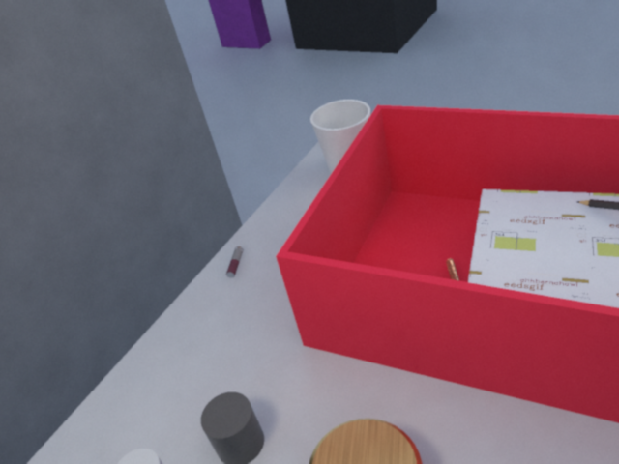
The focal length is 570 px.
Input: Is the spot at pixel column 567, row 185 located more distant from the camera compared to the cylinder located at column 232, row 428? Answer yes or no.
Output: Yes
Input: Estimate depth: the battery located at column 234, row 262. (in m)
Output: 0.655
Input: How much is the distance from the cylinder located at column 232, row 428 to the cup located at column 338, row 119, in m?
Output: 0.453
